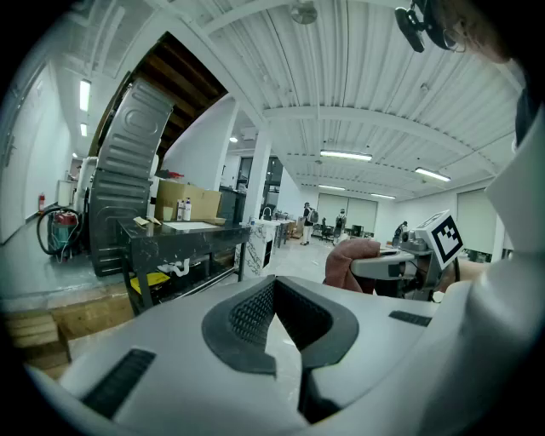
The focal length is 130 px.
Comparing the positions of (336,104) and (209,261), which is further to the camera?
(336,104)

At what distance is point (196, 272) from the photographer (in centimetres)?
106.7

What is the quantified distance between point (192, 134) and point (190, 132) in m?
0.12

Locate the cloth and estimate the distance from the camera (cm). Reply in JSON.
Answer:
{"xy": [347, 258], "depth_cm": 19.7}

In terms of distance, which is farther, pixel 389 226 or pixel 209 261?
pixel 389 226

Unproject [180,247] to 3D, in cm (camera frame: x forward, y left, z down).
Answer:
(58.5, 49.0, 17.0)

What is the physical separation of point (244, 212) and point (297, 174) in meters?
3.54

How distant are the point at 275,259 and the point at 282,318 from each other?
9.477 feet

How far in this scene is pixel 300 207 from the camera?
5.00 m

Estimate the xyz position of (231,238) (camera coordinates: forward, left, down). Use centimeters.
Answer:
(101.8, 34.1, 18.6)

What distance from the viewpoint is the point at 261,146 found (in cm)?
240.6

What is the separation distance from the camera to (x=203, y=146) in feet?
5.76

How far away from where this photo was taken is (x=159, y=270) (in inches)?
33.53

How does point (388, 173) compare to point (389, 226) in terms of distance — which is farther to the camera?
point (389, 226)

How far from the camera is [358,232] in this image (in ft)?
15.22

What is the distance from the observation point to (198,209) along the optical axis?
4.090 ft

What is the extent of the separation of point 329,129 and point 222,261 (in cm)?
316.2

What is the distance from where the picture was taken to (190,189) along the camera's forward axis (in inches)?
42.88
